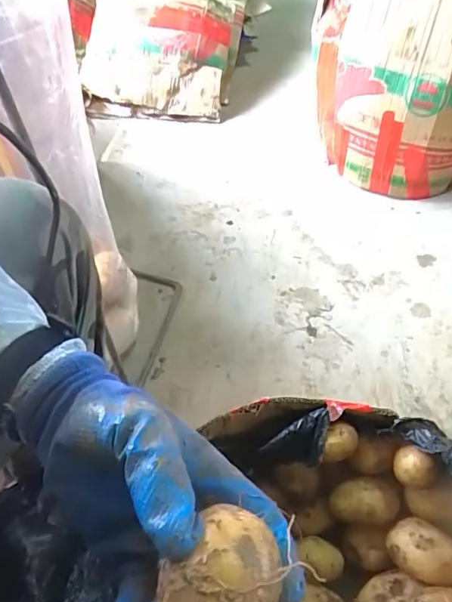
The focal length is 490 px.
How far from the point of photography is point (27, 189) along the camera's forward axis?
15.21 inches

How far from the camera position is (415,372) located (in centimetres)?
79.2

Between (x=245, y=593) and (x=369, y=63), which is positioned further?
(x=369, y=63)

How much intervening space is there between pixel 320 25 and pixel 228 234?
485mm

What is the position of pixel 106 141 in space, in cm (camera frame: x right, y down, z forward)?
(-30.8, -41.0, 135.2)

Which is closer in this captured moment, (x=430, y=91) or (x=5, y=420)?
(x=5, y=420)

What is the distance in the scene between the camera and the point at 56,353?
0.293m

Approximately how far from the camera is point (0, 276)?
0.325 meters

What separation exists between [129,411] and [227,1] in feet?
4.382

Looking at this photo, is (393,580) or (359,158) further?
(359,158)

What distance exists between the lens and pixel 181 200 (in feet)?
3.654

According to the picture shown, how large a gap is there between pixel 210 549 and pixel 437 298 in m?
0.806

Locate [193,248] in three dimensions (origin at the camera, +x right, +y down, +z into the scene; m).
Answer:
(-0.064, -0.106, 1.036)

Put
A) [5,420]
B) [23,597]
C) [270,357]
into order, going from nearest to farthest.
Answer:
[5,420] → [23,597] → [270,357]

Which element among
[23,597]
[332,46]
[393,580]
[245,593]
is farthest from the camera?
[332,46]

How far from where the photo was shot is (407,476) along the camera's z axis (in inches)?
21.41

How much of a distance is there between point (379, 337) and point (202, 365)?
1.024ft

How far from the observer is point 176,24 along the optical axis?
1.301 metres

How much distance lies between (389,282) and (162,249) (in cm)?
46.1

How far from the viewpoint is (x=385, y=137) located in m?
1.012

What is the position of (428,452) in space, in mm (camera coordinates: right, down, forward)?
(225, 169, 521)

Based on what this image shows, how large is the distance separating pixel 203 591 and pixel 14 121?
0.436 meters

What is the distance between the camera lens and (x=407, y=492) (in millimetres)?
568
